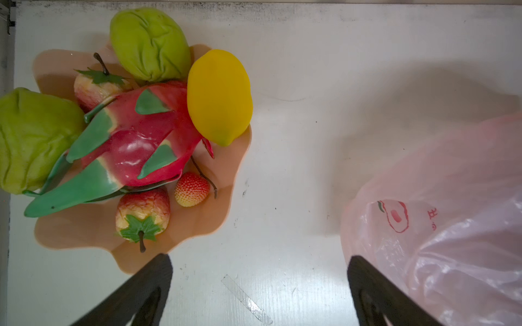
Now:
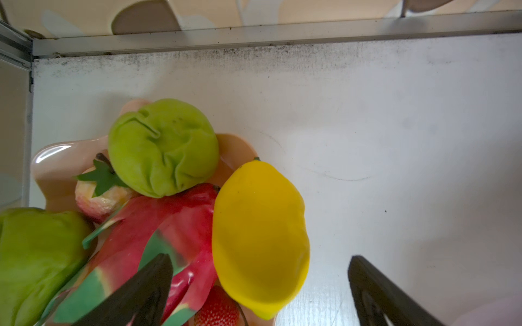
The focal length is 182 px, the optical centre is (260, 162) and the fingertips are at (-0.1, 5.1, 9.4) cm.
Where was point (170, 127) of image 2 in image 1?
[156, 20]
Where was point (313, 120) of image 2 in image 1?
[263, 57]
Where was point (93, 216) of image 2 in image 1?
[89, 107]
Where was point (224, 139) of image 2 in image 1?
[195, 50]
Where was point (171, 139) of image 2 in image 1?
[156, 29]
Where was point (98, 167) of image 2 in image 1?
[93, 70]
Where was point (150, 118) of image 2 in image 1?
[141, 12]
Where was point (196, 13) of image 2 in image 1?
out of view
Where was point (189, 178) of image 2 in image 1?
[169, 62]
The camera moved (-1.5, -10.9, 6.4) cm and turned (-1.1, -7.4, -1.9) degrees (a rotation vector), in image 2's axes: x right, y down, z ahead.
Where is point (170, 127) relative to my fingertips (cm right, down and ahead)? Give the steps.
Match in image 1: (156, 20)
Lens distortion: small, but non-square pixels can throw off triangulation
Depth by eye ≈ 11.3 cm
Right of the camera = (x − centre x) × depth / focal length = (170 − 260) × 11.3 / 182 = -5.6 cm
Down from the camera = (y − centre y) × depth / focal length = (127 − 162) × 11.3 / 182 = -2.2 cm
Offset = (right, down, depth) − fingertips = (-5.6, -2.2, 11.3) − (-0.1, 5.1, 9.4) = (-5.5, -7.3, 1.9) cm
Between the fingers? no
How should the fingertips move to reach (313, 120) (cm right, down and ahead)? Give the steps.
Match in image 1: (263, 57)
Lens distortion: small, but non-square pixels can throw off triangulation
Depth by eye ≈ 20.6 cm
Right of the camera ≈ 6.0 cm
Down from the camera ≈ -4.5 cm
Offset = (right, down, depth) − fingertips = (6.0, -4.5, 20.6) − (-0.1, 5.1, 9.4) = (6.1, -9.6, 11.2) cm
Between the fingers? no
